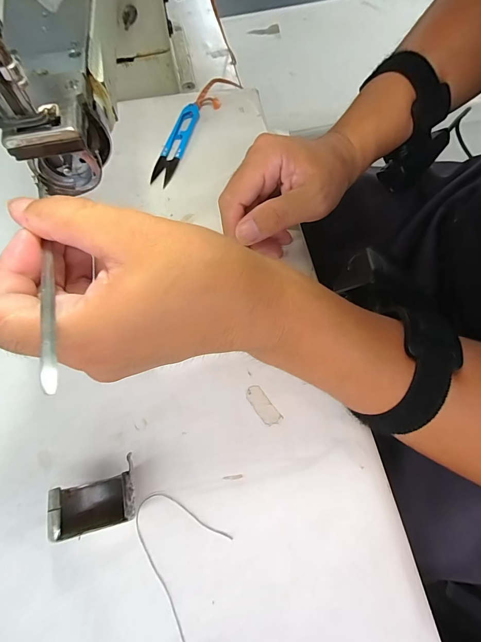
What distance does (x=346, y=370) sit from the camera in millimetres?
161

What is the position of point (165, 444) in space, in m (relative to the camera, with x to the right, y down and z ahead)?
(-0.052, 0.085, 0.229)

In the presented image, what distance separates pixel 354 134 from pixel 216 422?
0.250 m

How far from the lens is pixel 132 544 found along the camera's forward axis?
21.0cm

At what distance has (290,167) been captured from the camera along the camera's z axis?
24.2 centimetres

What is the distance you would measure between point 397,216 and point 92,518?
443 mm

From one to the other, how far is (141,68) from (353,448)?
40.8 centimetres

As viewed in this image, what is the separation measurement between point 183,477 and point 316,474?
88mm

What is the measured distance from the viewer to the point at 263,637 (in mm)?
187

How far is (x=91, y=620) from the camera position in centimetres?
19.7

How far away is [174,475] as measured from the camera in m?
0.220

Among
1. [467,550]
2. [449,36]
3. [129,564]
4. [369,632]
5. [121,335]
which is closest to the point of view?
[121,335]

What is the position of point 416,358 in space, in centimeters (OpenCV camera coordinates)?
(9.0, 1.9, 16.9)

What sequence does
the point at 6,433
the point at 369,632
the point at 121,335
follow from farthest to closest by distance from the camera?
the point at 6,433
the point at 369,632
the point at 121,335

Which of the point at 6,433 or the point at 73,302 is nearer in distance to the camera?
the point at 73,302

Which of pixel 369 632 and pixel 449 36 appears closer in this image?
pixel 369 632

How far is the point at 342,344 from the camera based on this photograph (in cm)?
15.7

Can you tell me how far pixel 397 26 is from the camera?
2.537 feet

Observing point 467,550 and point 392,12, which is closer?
point 467,550

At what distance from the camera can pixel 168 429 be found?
0.767ft

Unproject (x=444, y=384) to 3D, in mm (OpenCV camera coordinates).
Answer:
(104, 32, 170)

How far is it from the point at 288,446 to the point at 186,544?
0.285 feet

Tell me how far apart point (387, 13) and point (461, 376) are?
3.360 feet
